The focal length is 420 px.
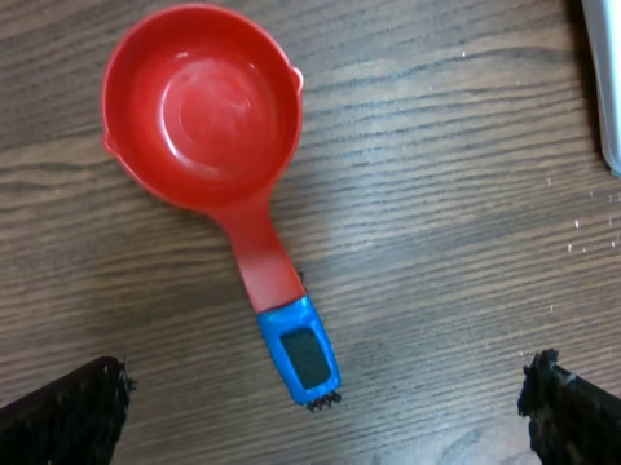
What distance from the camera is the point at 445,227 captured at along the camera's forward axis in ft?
0.57

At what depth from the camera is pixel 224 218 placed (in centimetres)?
14.5

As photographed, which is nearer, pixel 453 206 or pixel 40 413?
pixel 40 413

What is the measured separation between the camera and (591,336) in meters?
0.18

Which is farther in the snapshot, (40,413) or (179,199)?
(179,199)

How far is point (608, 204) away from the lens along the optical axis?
0.17 meters

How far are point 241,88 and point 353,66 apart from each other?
0.05 metres

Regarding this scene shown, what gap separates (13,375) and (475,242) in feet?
0.65

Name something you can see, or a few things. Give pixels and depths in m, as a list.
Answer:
- red scoop [205,110]: 0.162 m

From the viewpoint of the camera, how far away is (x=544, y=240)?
6.89 inches

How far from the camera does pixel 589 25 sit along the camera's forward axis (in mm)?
157

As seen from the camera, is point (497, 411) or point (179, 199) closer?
point (179, 199)

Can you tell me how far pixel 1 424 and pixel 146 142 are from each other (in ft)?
0.35

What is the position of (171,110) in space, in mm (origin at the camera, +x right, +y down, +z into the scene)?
(-51, -45, 158)

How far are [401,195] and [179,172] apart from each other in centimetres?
8.8

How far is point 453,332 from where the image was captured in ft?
0.58

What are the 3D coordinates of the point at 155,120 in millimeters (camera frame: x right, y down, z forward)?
(-56, -41, 157)

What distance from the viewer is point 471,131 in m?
0.17
